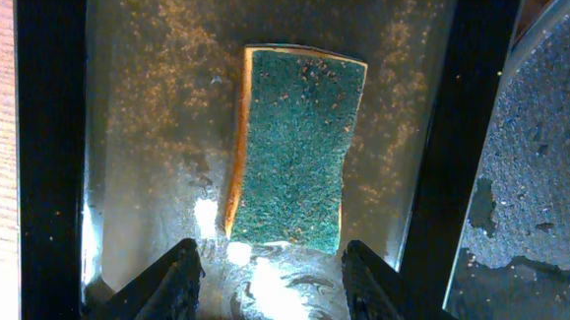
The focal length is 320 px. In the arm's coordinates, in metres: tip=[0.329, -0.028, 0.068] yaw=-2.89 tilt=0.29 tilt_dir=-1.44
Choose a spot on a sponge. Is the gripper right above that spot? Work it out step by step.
Sponge: pixel (303, 82)
Where the gripper would land: (266, 202)
Gap right in the picture ≈ 0.014 m
Gap up in the picture ≈ 0.052 m
Picture right, in the arm's axes = (cos(yaw), sin(yaw)) = (cos(-2.89), sin(-2.89)) = (-0.969, -0.249)
Picture up, in the arm's axes = (-sin(yaw), cos(yaw)) = (0.249, -0.969)
Move = gap right × picture right + gap up × picture up = 0.014 × (-0.969, -0.249) + 0.052 × (0.249, -0.969) = (-0.001, -0.054) m
New position = tip + move = (0.329, -0.028) + (-0.001, -0.054) = (0.328, -0.082) m
Distance to move = √((-0.001)² + (-0.054)²) = 0.054 m
Lined up (within 0.02 m)? 0.054 ≥ 0.02, so no
